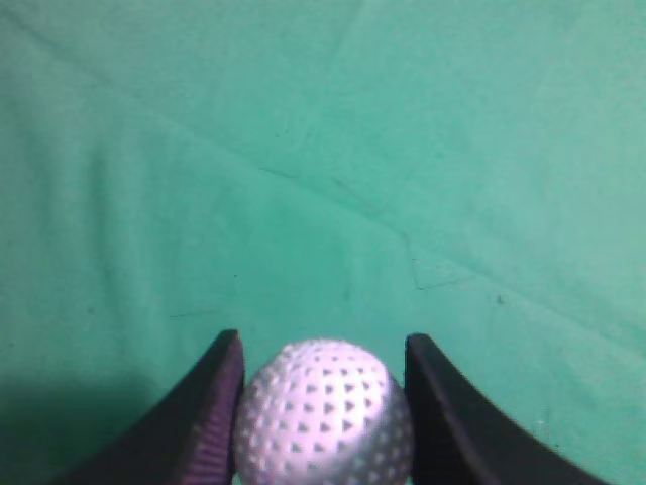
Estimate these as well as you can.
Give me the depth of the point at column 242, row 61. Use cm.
27.0
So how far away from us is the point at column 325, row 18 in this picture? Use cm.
27.2
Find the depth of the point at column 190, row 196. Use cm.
26.5
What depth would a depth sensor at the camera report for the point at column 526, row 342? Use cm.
26.6
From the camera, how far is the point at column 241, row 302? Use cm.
26.2
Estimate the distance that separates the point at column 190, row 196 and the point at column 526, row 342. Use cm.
19.5
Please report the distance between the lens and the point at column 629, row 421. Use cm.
26.5
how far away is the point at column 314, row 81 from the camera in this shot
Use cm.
27.0
